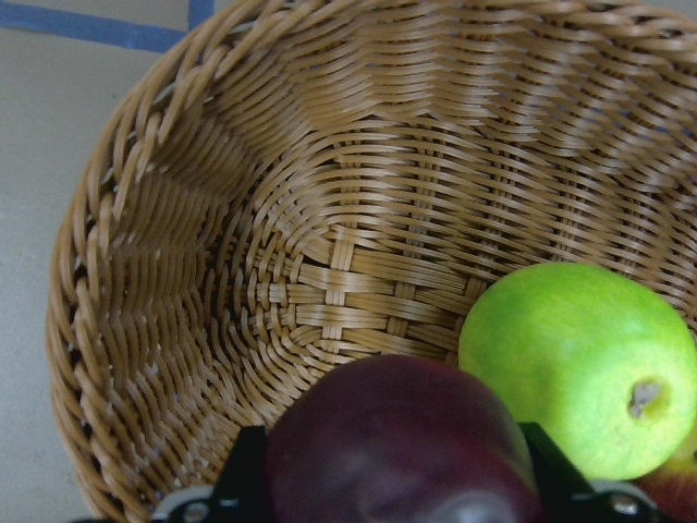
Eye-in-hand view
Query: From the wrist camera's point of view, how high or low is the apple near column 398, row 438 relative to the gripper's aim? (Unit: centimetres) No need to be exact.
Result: up 2
